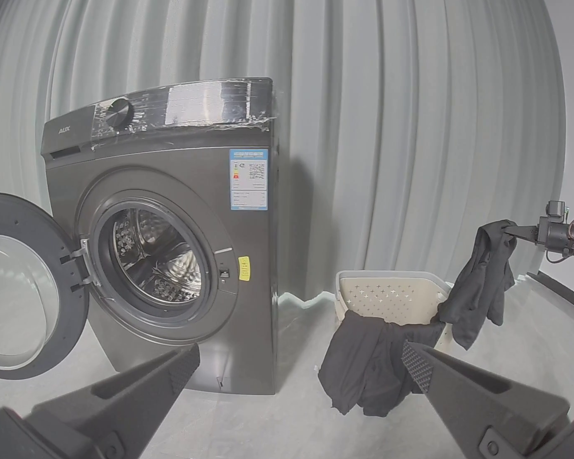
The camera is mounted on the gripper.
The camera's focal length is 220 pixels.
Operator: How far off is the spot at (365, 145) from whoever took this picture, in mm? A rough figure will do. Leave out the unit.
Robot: 882
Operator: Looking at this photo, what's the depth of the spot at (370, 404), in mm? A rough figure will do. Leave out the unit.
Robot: 478
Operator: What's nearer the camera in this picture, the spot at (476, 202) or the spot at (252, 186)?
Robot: spot at (252, 186)
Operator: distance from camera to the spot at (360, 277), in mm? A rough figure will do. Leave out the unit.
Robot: 712
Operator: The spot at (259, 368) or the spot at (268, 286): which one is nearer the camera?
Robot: spot at (268, 286)
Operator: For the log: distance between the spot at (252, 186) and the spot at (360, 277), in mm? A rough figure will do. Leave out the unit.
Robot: 512
